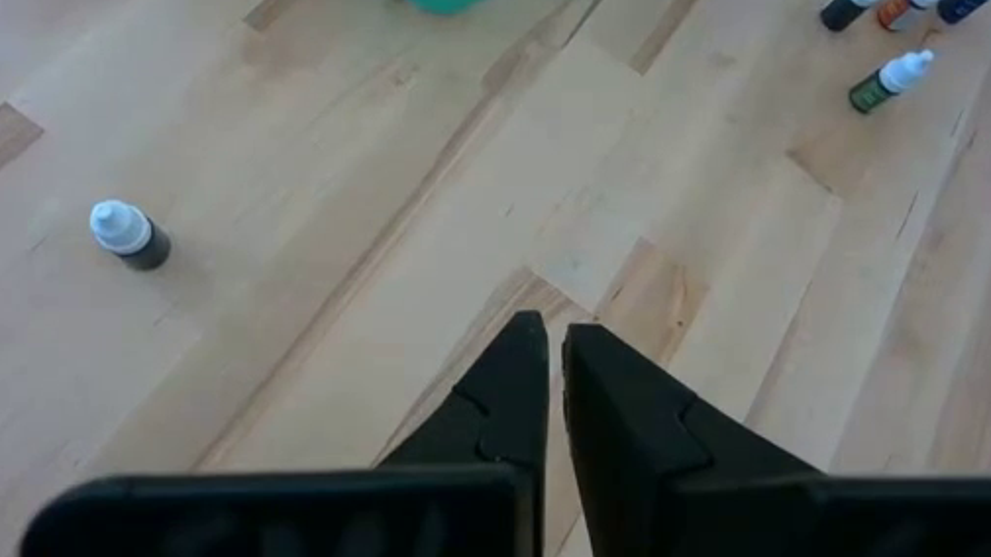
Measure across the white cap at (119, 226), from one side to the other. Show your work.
True span: about 1.8 cm
Edge pixels: (108, 249), (130, 206)
Span in pixels = sqrt((130 - 108)^2 + (249 - 206)^2) = 48 px
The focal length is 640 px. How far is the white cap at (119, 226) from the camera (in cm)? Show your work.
Distance from the camera = focal length * true span / span in pixels = 640 * 1.8 / 48 = 24.0 cm
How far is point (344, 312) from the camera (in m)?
0.273
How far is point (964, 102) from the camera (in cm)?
38.9
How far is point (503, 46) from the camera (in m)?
0.331
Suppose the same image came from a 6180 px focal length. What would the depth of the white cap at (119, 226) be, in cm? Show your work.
Distance from the camera = focal length * true span / span in pixels = 6180 * 1.8 / 48 = 231.8 cm
